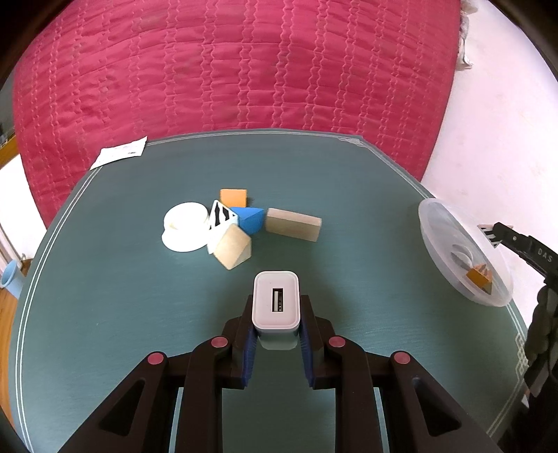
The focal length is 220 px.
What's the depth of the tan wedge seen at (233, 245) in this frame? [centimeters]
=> 20.4 cm
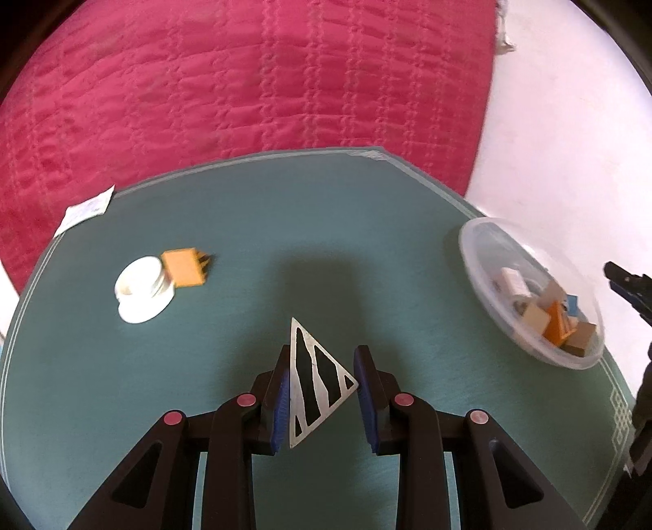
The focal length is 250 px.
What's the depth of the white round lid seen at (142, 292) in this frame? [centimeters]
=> 16.6 cm
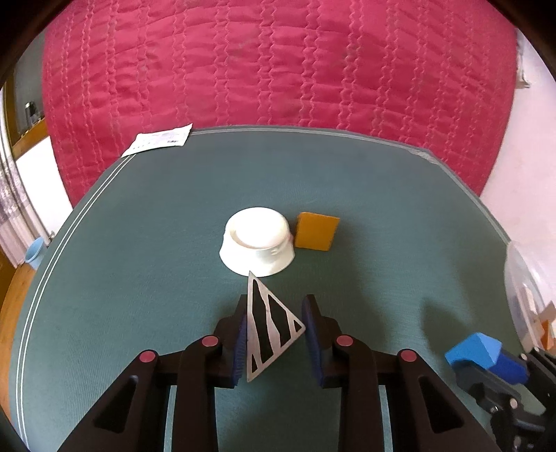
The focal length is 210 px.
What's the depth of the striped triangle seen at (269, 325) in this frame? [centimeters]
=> 9.7 cm
